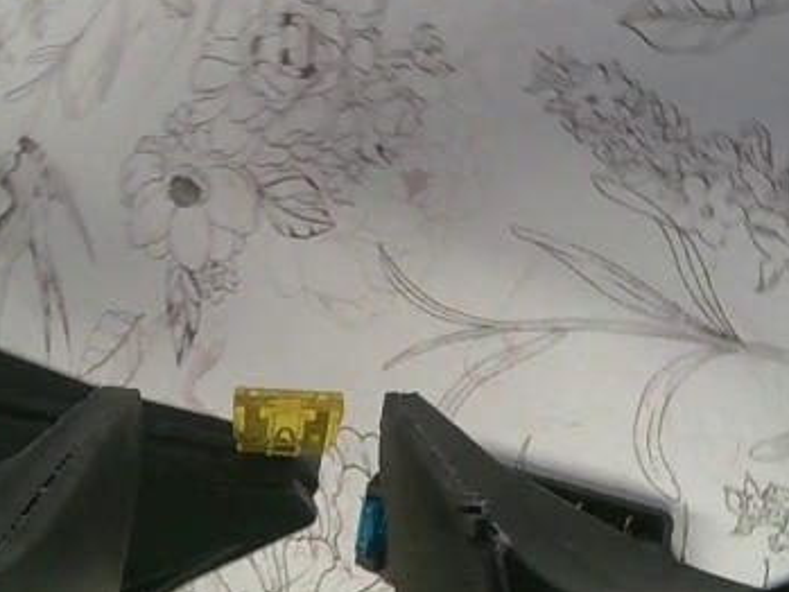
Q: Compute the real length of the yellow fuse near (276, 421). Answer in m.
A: 0.019 m
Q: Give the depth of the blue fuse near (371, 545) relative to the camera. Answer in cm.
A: 30.0 cm
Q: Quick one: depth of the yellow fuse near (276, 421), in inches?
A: 6.2 in
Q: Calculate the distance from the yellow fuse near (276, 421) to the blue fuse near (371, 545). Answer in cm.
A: 15.7 cm
